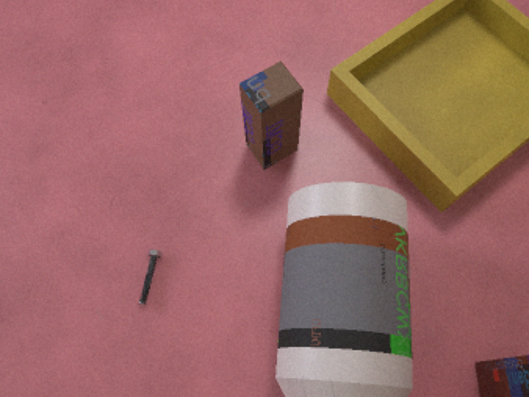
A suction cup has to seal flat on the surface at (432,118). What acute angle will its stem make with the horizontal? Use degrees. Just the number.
90

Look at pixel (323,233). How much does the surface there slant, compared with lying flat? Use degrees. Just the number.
27

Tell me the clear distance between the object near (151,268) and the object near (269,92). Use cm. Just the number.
7.0

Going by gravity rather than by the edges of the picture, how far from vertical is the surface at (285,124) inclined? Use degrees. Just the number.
0

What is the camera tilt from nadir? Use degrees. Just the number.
21

